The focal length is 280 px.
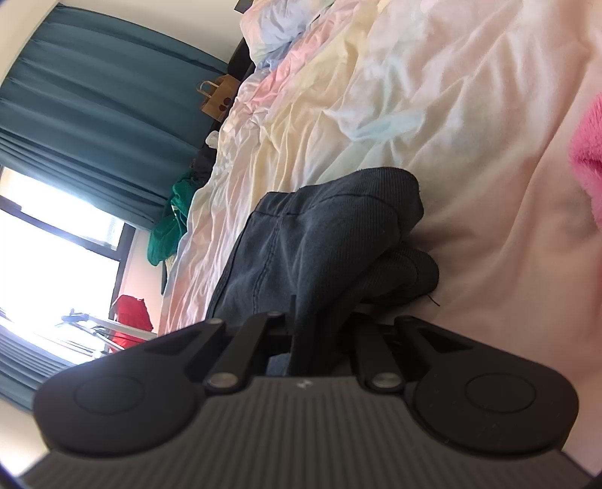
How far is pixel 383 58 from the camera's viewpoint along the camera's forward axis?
237 millimetres

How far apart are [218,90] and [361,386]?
175.9 cm

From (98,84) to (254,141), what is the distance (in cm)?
170.9

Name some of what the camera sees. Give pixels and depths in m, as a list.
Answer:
- sheet (470, 113): 0.134 m

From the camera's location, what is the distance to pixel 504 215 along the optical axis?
11.1cm

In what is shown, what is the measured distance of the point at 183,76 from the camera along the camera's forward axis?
5.306 feet

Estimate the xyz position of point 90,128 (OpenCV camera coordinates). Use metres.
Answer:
(-1.417, -0.688, 1.334)

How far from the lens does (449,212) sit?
13.7 cm

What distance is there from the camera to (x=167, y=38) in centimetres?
148.5

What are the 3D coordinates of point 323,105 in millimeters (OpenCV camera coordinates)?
(22, -167, 338)

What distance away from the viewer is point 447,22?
0.16m

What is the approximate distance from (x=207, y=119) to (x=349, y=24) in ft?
5.47

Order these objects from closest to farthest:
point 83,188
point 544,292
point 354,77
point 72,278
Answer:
1. point 544,292
2. point 354,77
3. point 83,188
4. point 72,278

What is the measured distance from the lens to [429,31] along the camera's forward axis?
0.571 ft

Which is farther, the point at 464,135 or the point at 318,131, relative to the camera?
the point at 318,131

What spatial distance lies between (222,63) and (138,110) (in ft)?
2.31

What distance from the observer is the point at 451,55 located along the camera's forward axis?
157 millimetres

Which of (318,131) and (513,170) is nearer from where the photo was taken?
(513,170)
